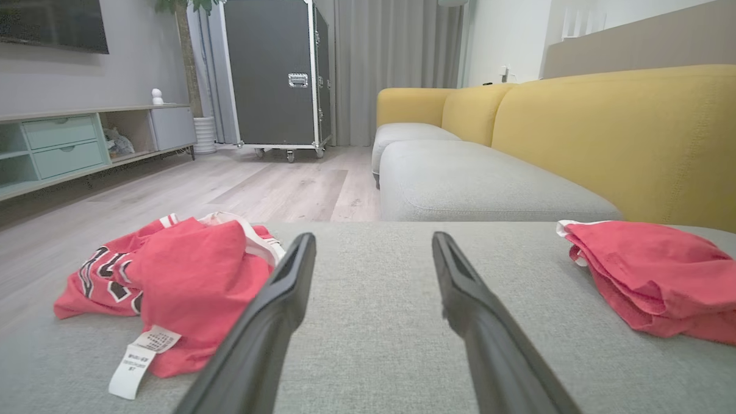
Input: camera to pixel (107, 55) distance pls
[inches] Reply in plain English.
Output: Pixel (107, 55) sits 87.5 inches from the camera.
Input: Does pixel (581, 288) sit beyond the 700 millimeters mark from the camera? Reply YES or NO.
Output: NO
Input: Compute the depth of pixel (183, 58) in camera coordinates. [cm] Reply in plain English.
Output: Seen from the camera, pixel (183, 58) lies at a depth of 289.9 centimeters.
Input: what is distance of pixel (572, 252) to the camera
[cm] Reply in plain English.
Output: From where the picture was taken, pixel (572, 252) is about 34.5 centimeters away.
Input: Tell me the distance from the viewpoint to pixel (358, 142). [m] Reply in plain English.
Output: Pixel (358, 142) appears at a camera distance of 3.790 meters.
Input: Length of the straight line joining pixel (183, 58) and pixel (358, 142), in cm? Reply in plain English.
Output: The actual distance between pixel (183, 58) and pixel (358, 142) is close to 198.5 centimeters.
